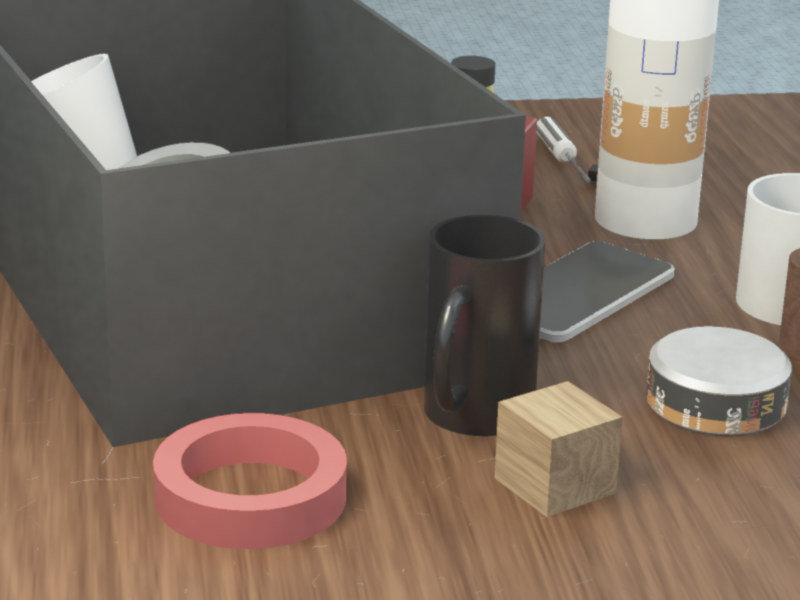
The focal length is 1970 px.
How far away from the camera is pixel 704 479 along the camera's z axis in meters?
1.120

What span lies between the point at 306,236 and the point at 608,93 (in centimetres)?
35.9

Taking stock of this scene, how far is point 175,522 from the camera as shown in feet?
3.456

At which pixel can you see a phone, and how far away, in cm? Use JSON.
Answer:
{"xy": [594, 287], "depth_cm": 133.1}

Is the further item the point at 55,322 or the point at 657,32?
the point at 657,32

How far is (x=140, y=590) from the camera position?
3.297 ft

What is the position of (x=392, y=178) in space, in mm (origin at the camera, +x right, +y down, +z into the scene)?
(-4, -71, 1142)

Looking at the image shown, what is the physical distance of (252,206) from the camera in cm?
111.1

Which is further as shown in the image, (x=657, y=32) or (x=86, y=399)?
(x=657, y=32)

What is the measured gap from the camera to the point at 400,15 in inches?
184.08

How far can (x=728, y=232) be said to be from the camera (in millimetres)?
1443

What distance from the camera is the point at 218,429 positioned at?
3.640 feet

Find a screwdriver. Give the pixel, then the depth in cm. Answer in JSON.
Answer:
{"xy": [558, 143], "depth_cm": 155.6}

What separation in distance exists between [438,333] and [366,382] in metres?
0.107

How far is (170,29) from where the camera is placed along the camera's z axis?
4.771ft

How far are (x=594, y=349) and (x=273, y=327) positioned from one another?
0.758 ft

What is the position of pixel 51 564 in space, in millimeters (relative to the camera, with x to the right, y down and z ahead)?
(-182, 138, 1025)

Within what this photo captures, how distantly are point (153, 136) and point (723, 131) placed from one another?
0.480m

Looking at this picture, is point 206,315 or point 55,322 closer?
point 206,315
